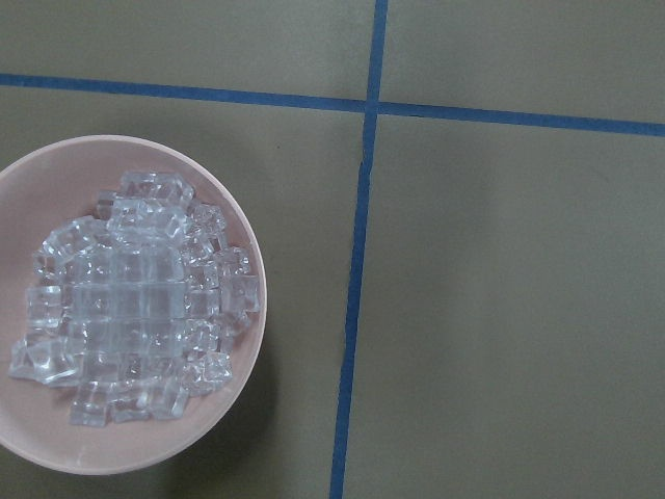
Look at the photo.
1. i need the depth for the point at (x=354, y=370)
Somewhere near 37.5 cm.
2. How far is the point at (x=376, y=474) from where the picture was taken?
The depth is 36.9 cm.
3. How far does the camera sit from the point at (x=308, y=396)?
37.5 cm.
